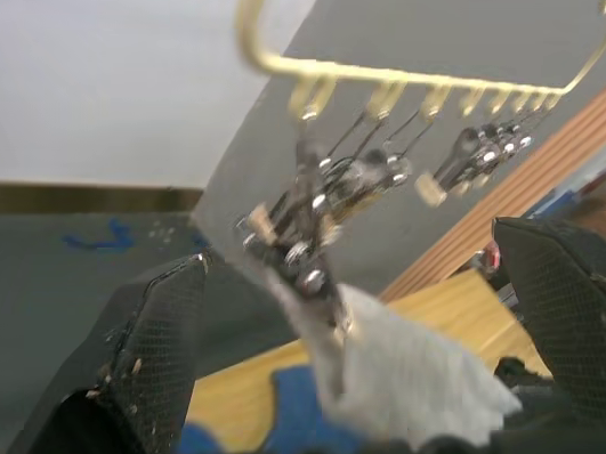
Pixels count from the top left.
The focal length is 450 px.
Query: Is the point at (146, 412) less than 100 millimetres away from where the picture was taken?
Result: yes
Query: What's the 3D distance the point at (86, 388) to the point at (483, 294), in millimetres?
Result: It's about 632 millimetres.
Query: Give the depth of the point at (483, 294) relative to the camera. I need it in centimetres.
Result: 62.3 centimetres, roughly.
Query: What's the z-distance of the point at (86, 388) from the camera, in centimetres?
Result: The point at (86, 388) sits about 6.2 centimetres away.
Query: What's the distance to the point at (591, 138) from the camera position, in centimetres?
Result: It's 47.7 centimetres away.
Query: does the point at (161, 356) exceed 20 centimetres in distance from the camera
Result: no
